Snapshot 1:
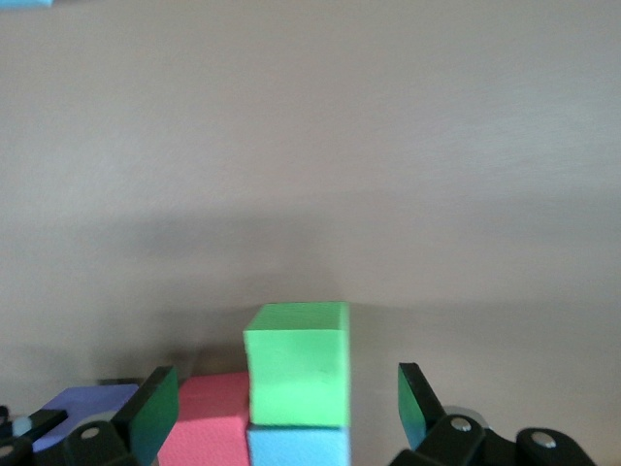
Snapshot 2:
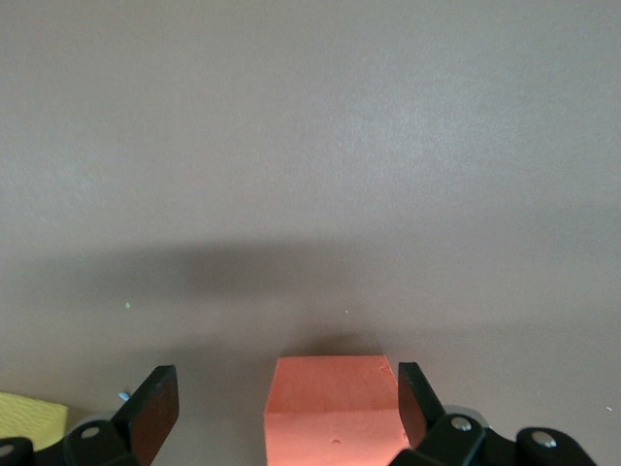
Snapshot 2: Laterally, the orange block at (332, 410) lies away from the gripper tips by 19mm to the right.
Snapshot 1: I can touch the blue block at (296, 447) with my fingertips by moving 1mm to the right, 76mm down and 54mm forward.
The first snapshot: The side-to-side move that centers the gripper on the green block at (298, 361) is 3mm to the right.
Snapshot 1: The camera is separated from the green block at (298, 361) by 221mm.
